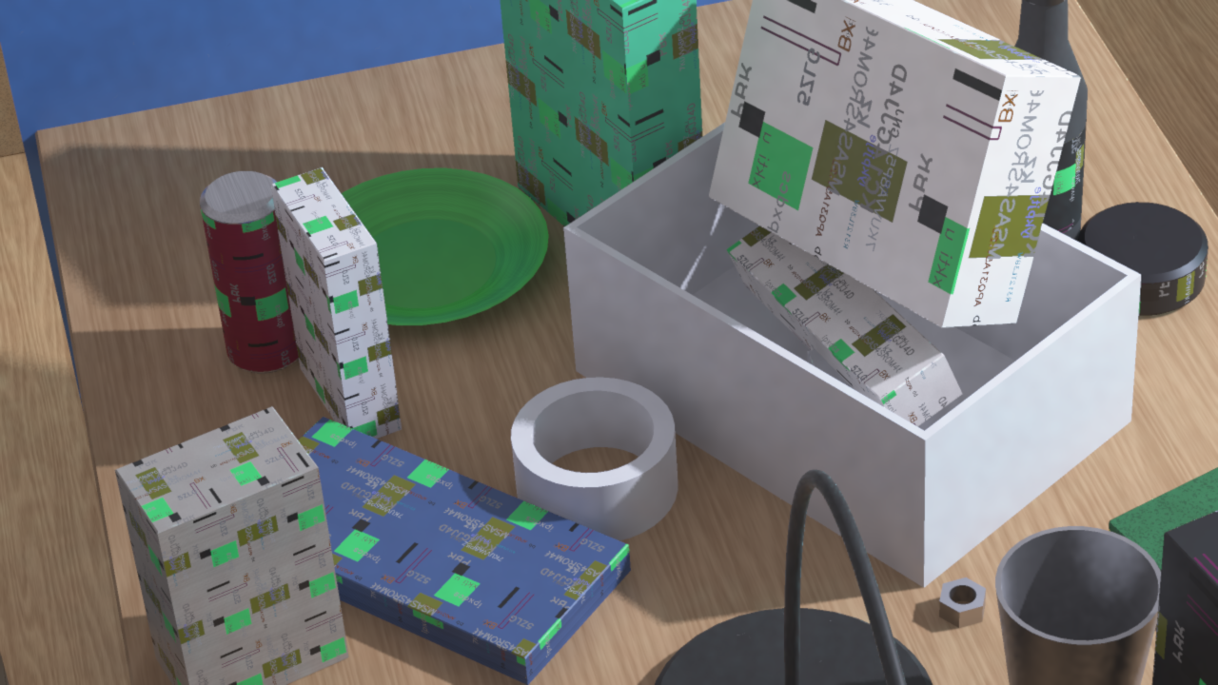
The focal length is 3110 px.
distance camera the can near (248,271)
It's 200 cm away.

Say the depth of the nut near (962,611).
The nut near (962,611) sits about 184 cm away.

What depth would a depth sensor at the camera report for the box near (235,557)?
Its depth is about 176 cm.

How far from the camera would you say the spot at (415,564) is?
Close to 188 cm.

